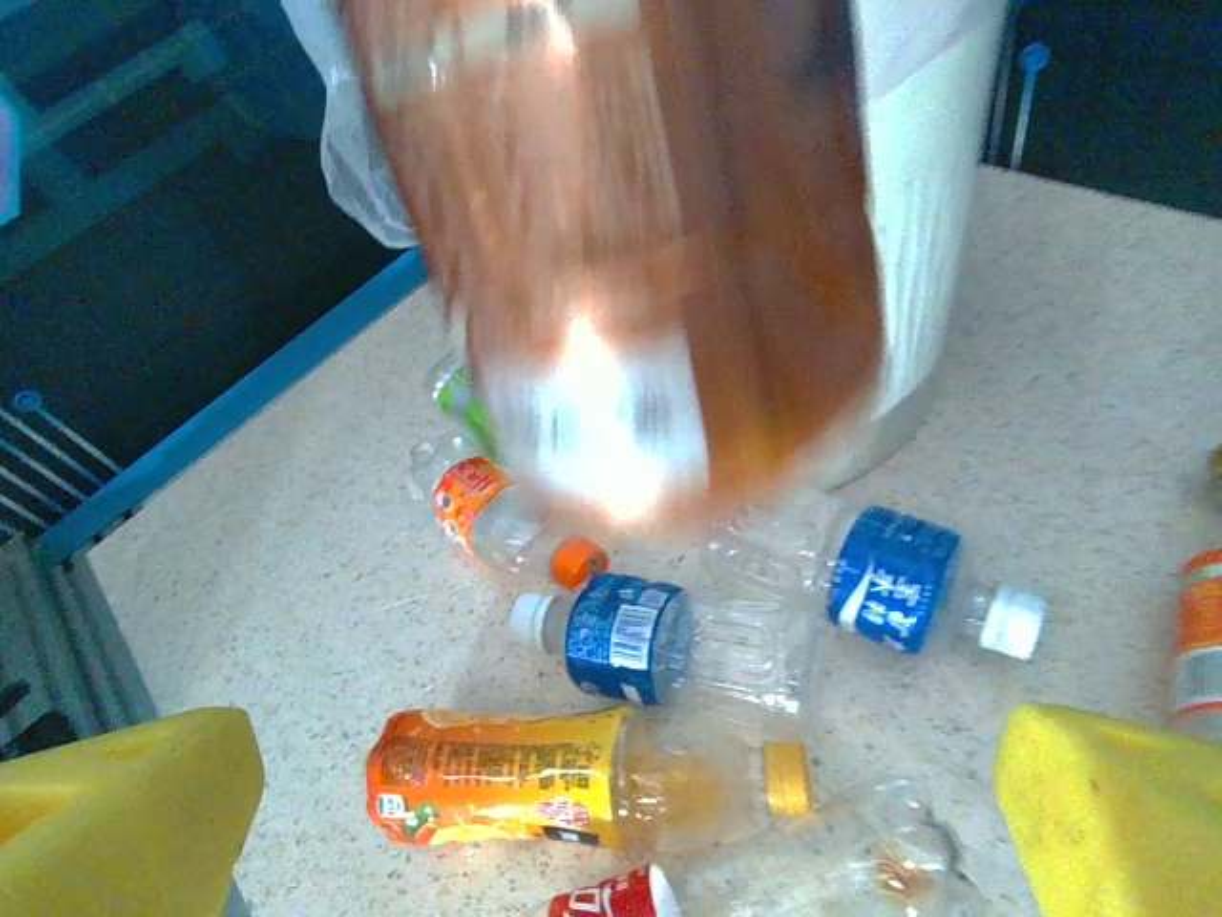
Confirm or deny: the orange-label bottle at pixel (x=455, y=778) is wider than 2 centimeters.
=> Yes.
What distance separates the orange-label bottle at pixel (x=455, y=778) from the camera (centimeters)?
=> About 33.9 centimeters.
